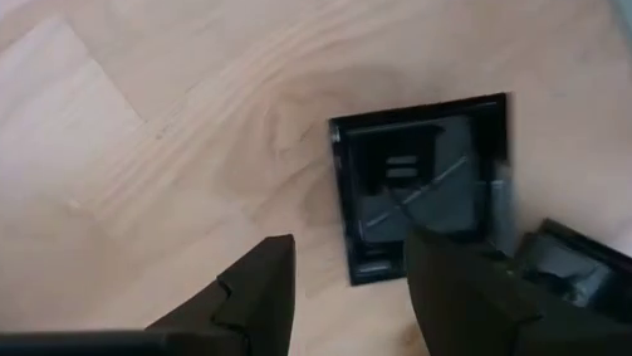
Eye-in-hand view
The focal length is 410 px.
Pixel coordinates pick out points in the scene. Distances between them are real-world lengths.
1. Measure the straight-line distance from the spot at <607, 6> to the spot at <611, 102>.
0.035 meters
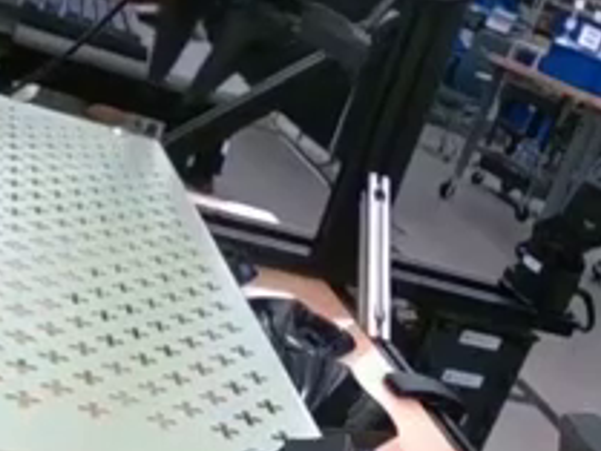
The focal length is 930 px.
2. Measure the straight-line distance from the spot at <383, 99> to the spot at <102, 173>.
0.452 meters
